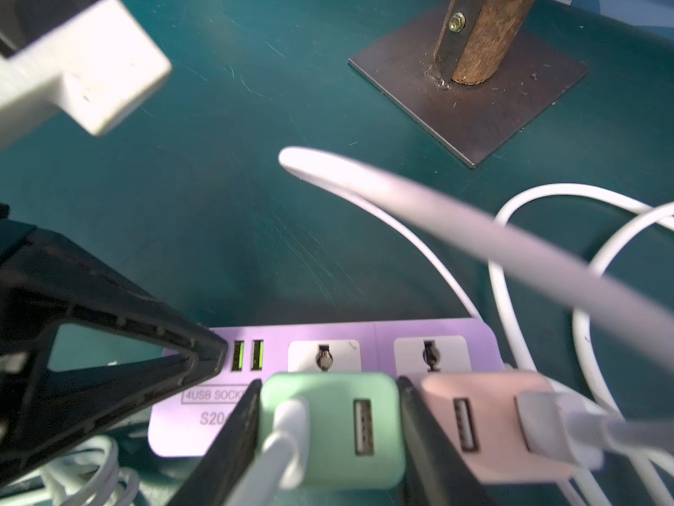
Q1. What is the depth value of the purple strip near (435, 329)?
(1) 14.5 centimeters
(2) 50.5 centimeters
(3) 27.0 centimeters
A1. (1) 14.5 centimeters

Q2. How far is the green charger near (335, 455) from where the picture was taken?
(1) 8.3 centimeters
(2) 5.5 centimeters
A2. (1) 8.3 centimeters

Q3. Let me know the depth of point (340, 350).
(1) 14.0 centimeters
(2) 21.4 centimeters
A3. (1) 14.0 centimeters

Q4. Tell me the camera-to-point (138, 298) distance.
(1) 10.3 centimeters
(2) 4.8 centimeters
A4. (1) 10.3 centimeters

